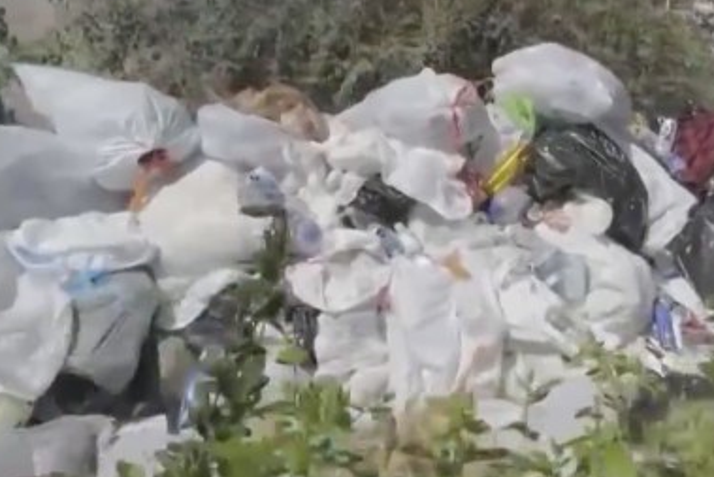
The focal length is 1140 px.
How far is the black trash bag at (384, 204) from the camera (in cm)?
374.8
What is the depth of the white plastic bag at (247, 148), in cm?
361.5
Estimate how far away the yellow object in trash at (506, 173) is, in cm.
401.2
